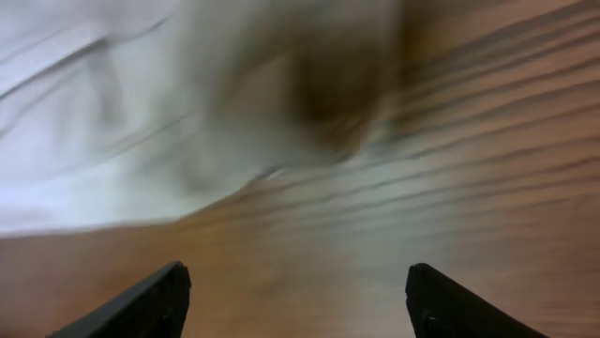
**Question:** Can you tell me the distance from the gripper's fingers to the cloth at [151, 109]?
**Answer:** Looks like 7.8 centimeters.

